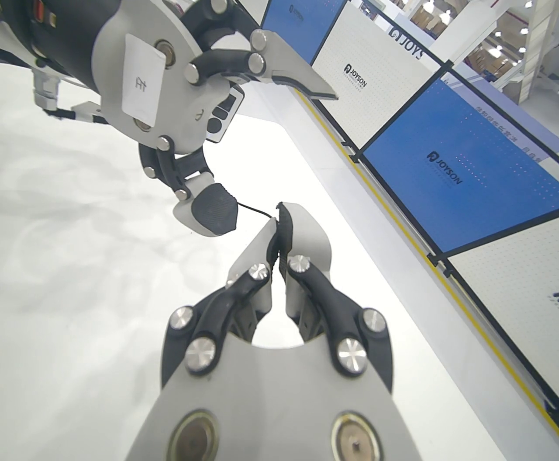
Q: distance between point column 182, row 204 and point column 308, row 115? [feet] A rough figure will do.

9 feet

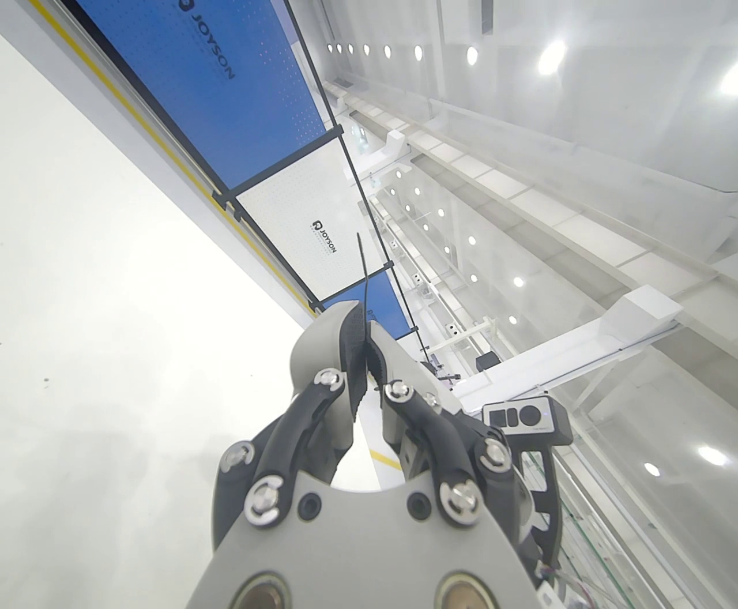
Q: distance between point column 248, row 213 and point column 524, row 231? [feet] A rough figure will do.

18 feet

